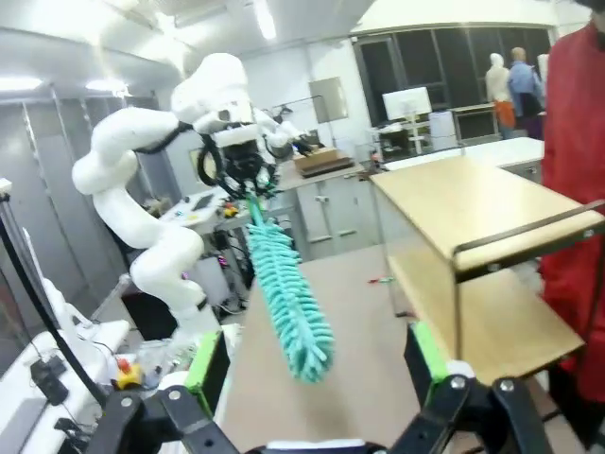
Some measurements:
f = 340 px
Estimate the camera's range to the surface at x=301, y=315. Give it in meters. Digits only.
0.42
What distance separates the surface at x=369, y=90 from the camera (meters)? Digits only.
6.09
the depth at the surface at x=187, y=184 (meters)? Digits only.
5.69
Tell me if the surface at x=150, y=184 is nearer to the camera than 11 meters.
Yes.
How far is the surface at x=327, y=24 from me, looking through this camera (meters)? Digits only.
4.52
